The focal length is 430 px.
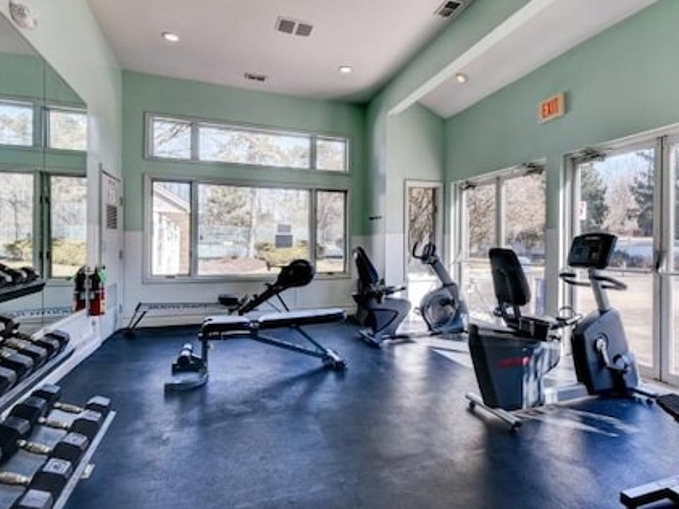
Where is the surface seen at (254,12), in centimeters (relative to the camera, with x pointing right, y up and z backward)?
(-90, 257, -458)

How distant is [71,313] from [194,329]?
217cm

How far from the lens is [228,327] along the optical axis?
4.01 meters

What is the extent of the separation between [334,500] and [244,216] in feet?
17.2

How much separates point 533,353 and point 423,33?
3.78m

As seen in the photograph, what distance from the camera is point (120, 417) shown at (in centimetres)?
313

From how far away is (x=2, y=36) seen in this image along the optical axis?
2.83 m

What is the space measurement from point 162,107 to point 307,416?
5178mm

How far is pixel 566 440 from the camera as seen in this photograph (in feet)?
8.63

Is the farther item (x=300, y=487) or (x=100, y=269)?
(x=100, y=269)

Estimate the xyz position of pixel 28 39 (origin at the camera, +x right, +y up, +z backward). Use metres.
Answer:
(-2.22, 1.54, -3.21)

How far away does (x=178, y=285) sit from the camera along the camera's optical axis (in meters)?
6.54

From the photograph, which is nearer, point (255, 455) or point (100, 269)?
point (255, 455)

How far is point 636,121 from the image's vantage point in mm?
3622

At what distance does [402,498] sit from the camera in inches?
82.8

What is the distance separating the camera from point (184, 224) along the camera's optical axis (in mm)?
6621

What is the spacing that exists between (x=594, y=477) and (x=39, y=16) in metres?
4.84

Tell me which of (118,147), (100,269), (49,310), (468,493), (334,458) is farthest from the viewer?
(118,147)

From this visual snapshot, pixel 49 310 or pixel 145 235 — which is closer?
pixel 49 310

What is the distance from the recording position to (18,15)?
3026 millimetres

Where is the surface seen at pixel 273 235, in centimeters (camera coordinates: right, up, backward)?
(-104, 30, -697)

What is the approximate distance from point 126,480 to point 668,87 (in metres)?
4.66

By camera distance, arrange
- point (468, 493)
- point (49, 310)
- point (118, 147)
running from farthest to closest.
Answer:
point (118, 147), point (49, 310), point (468, 493)
